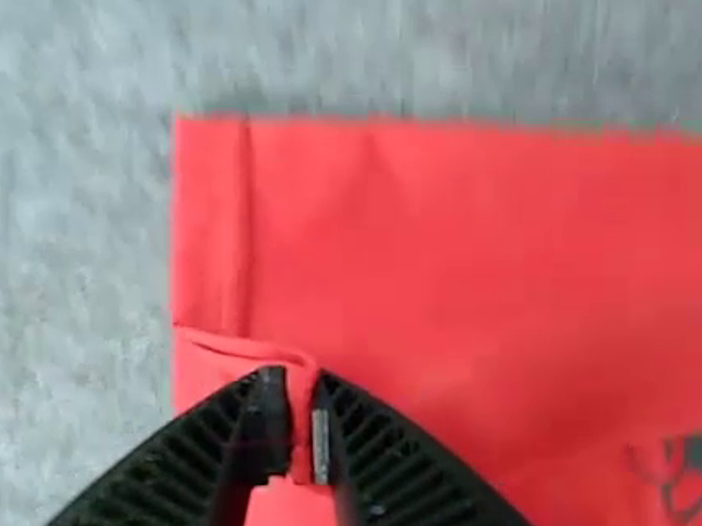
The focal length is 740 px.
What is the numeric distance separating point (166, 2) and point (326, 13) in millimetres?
41

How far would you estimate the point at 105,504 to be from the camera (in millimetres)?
93

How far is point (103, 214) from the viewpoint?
20.4cm

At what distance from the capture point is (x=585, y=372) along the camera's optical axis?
0.200m

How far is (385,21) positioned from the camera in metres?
0.194

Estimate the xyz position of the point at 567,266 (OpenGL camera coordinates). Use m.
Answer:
(0.057, -0.001, -0.196)

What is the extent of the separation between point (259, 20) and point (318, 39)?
1.6cm

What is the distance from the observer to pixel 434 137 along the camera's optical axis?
0.196m

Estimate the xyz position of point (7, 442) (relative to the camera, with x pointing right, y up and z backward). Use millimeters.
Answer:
(-105, -55, -224)

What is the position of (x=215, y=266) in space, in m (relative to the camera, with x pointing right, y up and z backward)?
(-0.036, -0.001, -0.197)

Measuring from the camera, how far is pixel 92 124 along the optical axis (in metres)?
0.196

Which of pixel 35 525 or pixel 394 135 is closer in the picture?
pixel 394 135

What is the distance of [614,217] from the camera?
0.195 metres

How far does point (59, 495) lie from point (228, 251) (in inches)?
4.03

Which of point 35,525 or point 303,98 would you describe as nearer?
point 303,98

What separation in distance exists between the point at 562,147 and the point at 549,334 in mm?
49

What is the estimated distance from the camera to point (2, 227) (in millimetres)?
203

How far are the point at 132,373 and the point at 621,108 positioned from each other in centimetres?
15.8

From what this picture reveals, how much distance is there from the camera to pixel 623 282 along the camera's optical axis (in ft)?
0.643

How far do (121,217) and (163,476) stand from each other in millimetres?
121
